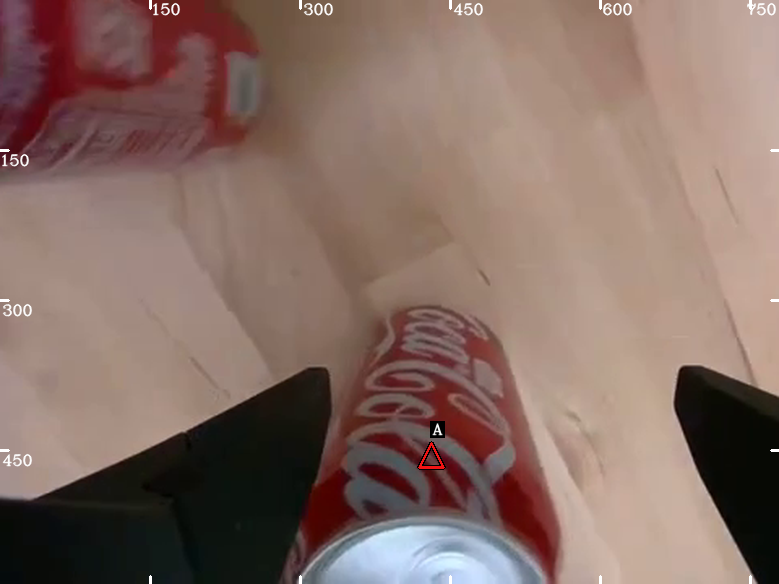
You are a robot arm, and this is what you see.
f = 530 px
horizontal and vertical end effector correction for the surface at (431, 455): 1.7 cm left / 1.6 cm down.
